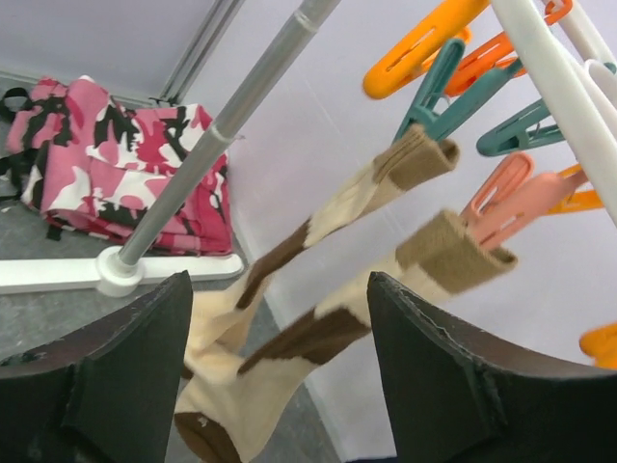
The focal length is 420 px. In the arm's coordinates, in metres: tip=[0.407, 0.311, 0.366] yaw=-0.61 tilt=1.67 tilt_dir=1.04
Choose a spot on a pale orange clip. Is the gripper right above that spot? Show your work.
Pale orange clip: pixel (395, 69)
Spot straight below the gripper: below the picture
Error right in the picture ~ 0.019 m
Error up in the picture ~ 0.096 m
Picture right, in the arm's axes = (cos(yaw), sin(yaw)) = (cos(-0.61), sin(-0.61)) = (0.820, -0.573)
Picture up, in the arm's axes = (-sin(yaw), cos(yaw)) = (0.573, 0.820)
Move = error right * picture right + error up * picture up = 0.019 * (0.820, -0.573) + 0.096 * (0.573, 0.820) = (0.071, 0.068) m
New position = tip + move = (0.407, 0.311) + (0.071, 0.068) = (0.478, 0.379) m
Distance to move = sqrt(0.071**2 + 0.068**2) = 0.098 m
Lined up (within 0.02 m)? 0.098 >= 0.02, so no
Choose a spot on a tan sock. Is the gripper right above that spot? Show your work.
Tan sock: pixel (281, 362)
Spot straight below the gripper: below the picture
Error right in the picture ~ 0.056 m
Error up in the picture ~ 0.019 m
Picture right, in the arm's axes = (cos(yaw), sin(yaw)) = (cos(-0.61), sin(-0.61)) = (0.820, -0.573)
Picture up, in the arm's axes = (-sin(yaw), cos(yaw)) = (0.573, 0.820)
Move = error right * picture right + error up * picture up = 0.056 * (0.820, -0.573) + 0.019 * (0.573, 0.820) = (0.057, -0.017) m
New position = tip + move = (0.407, 0.311) + (0.057, -0.017) = (0.464, 0.294) m
Distance to move = sqrt(0.057**2 + (-0.017)**2) = 0.059 m
Lined up (within 0.02 m)? 0.059 >= 0.02, so no
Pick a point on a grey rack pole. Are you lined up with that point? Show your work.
Grey rack pole: pixel (267, 69)
Spot straight below the gripper: below the picture
Error right in the picture ~ -0.001 m
Error up in the picture ~ 0.216 m
Picture right, in the arm's axes = (cos(yaw), sin(yaw)) = (cos(-0.61), sin(-0.61)) = (0.820, -0.573)
Picture up, in the arm's axes = (-sin(yaw), cos(yaw)) = (0.573, 0.820)
Move = error right * picture right + error up * picture up = -0.001 * (0.820, -0.573) + 0.216 * (0.573, 0.820) = (0.123, 0.178) m
New position = tip + move = (0.407, 0.311) + (0.123, 0.178) = (0.530, 0.489) m
Distance to move = sqrt(0.123**2 + 0.178**2) = 0.216 m
Lined up (within 0.02 m)? 0.216 >= 0.02, so no
